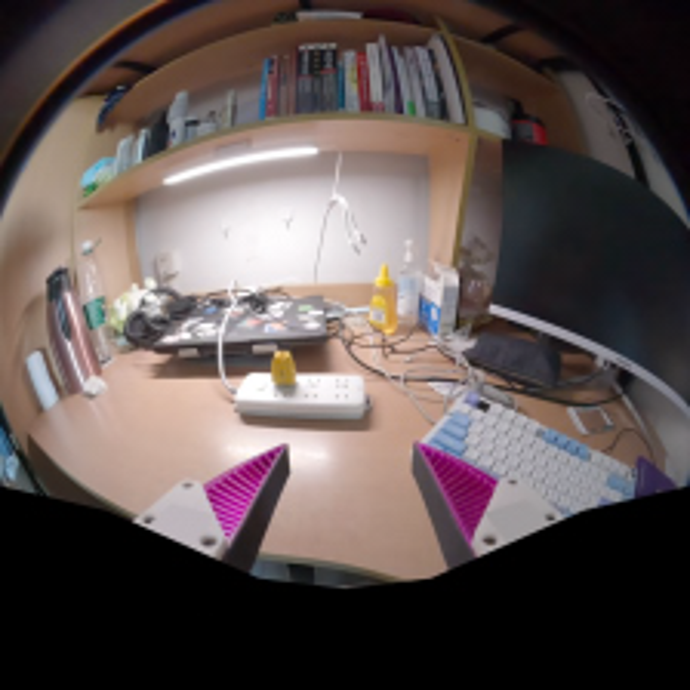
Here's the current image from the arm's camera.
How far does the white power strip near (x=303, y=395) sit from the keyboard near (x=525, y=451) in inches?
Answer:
About 11.3 in.
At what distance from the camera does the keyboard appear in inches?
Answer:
About 9.1 in.
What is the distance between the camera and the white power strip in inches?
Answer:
About 13.9 in.
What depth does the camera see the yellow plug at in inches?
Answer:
About 14.1 in.
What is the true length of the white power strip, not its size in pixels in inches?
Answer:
About 6.9 in.
